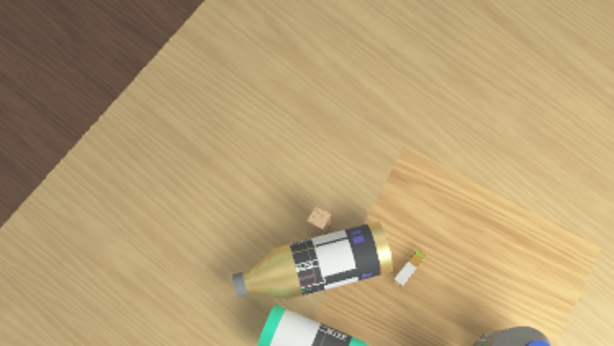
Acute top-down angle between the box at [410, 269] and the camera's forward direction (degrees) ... 41
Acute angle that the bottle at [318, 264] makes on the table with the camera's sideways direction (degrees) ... 15
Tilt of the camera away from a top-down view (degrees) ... 16
